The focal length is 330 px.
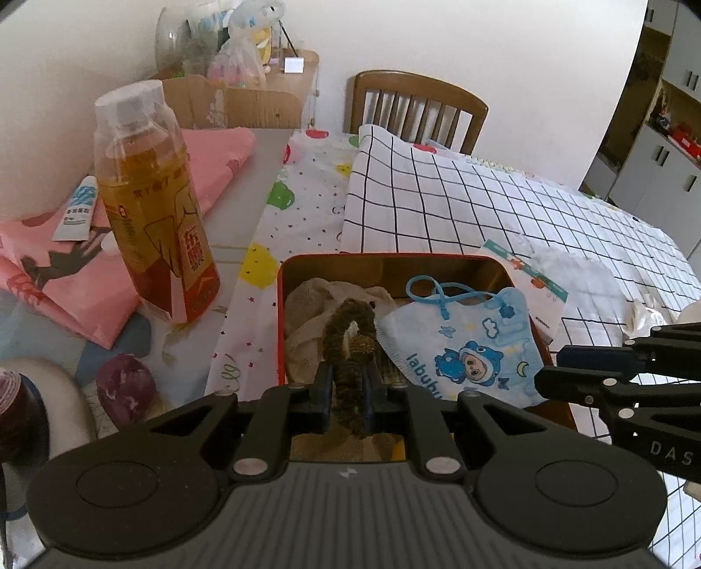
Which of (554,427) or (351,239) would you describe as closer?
(554,427)

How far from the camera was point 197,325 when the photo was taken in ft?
0.828

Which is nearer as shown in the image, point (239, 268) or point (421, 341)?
point (421, 341)

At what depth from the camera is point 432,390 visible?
0.177m

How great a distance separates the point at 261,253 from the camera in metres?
0.310

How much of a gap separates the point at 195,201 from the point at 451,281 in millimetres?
213

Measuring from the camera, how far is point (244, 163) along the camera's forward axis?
0.419 metres

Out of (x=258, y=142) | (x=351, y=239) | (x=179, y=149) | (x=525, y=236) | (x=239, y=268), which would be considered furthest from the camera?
(x=258, y=142)

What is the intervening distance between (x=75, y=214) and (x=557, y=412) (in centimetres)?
52.6

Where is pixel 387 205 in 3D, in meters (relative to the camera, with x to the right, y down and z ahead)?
(0.048, -0.104, 0.388)

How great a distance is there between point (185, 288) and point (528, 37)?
1.314 metres

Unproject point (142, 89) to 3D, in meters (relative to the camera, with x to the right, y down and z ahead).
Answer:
(-0.118, -0.116, 0.133)

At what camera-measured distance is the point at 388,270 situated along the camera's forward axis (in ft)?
0.843

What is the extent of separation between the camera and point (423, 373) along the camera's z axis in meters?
0.185

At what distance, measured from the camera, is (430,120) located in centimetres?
101.2

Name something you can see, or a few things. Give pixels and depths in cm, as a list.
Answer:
- red tin box [279, 307]: 19.8 cm
- chair [411, 110]: 98.5 cm
- blue cartoon face mask [465, 346]: 20.1 cm
- checked cloth [482, 206]: 42.7 cm
- beige cloth [307, 315]: 23.4 cm
- tube [79, 210]: 29.9 cm

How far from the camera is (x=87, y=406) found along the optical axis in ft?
0.601

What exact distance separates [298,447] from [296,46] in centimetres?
114.8
